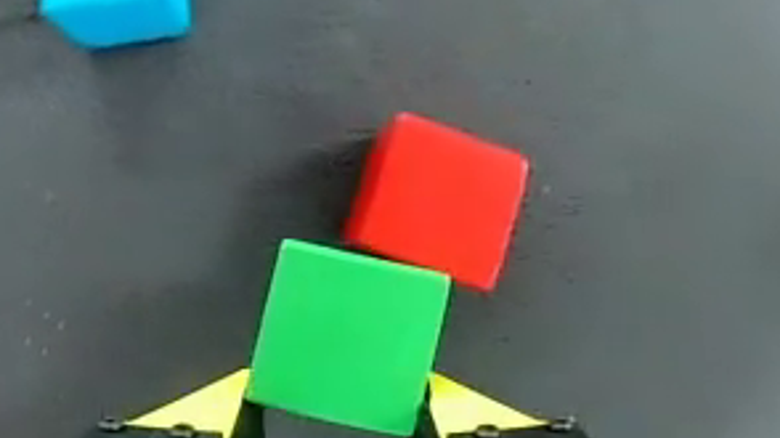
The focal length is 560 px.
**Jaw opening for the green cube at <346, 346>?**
It measures about 2.9 centimetres.

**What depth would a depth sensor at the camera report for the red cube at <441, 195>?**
11.4 centimetres, roughly.

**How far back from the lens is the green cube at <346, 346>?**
9.0 centimetres.

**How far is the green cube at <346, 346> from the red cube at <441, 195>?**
~3.9 centimetres

